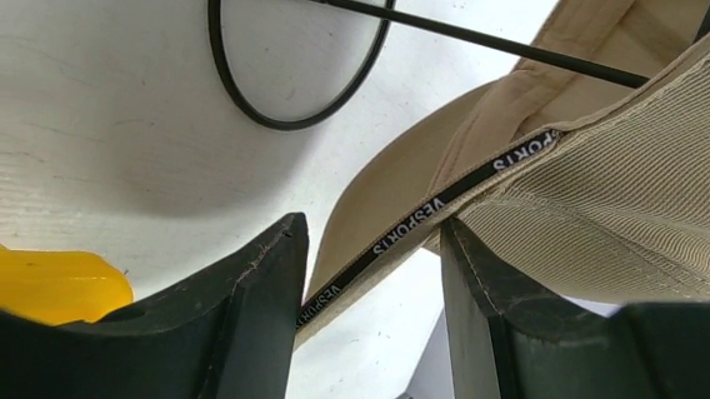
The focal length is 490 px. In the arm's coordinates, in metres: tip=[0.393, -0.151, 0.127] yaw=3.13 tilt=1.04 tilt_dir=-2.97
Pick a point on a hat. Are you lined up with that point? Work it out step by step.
Hat: at (651, 193)
Going straight down, the gripper lands at: (134, 116)
Offset right in the image ≈ 0.043 m
Offset up in the image ≈ 0.013 m, after correcting for the viewing angle (in raw pixels, the point is below the landing spot)
Image right, in the arm's axes = (cos(yaw), sin(yaw)) = (cos(3.13), sin(3.13)) = (-1.000, 0.012)
Image up, in the arm's axes = (-sin(yaw), cos(yaw)) = (-0.012, -1.000)
Move = offset right * image right + offset up * image up = 0.043 * (-1.000, 0.012) + 0.013 * (-0.012, -1.000) = (-0.043, -0.012) m
New position = tip + move = (0.393, -0.151) + (-0.043, -0.012) = (0.350, -0.163) m
Distance to move = sqrt((-0.043)^2 + (-0.012)^2) = 0.045 m
Lined up (within 0.02 m)? 0.045 >= 0.02, so no
